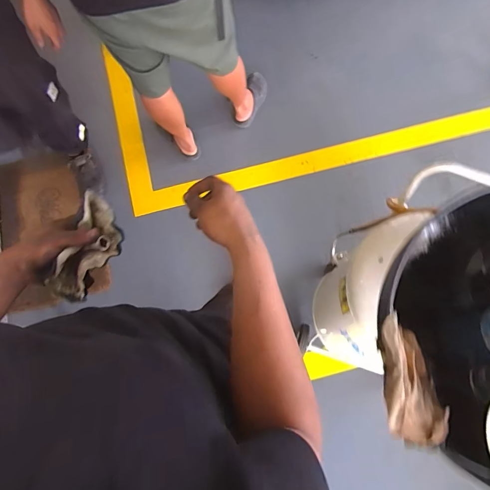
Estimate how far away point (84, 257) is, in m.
0.507
